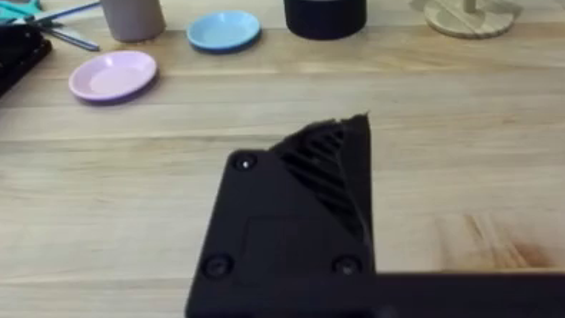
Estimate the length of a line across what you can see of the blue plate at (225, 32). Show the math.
Physical span ≈ 7.9 cm
Edge pixels: (188, 30), (259, 30)
Span in pixels = 259 − 188 = 71 px
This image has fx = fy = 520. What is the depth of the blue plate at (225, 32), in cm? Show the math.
Depth = focal length × physical span ÷ span in pixels = 520 × 7.9 ÷ 71 = 57.9 cm
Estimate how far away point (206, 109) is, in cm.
47.5
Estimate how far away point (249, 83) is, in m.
0.508
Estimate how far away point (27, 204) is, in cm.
38.8
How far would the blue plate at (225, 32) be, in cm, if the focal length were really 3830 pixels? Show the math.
Depth = focal length × physical span ÷ span in pixels = 3830 × 7.9 ÷ 71 = 426.2 cm
